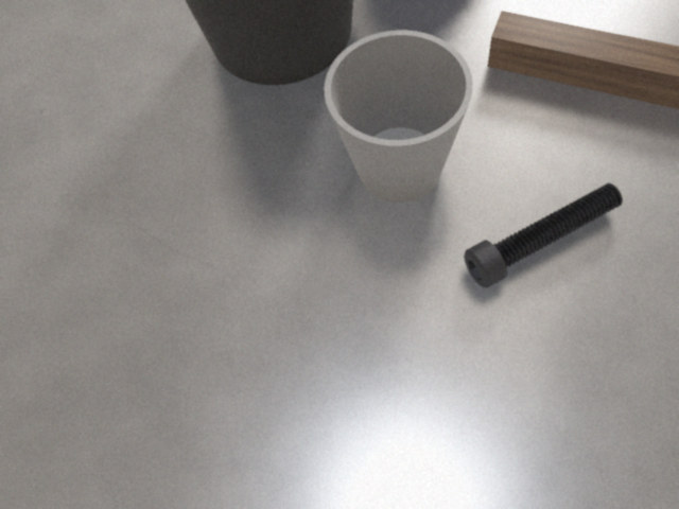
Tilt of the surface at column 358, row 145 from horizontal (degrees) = 80
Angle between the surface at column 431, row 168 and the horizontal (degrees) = 80
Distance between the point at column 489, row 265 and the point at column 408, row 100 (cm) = 7
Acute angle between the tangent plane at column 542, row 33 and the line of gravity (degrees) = 90
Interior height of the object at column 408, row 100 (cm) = 4
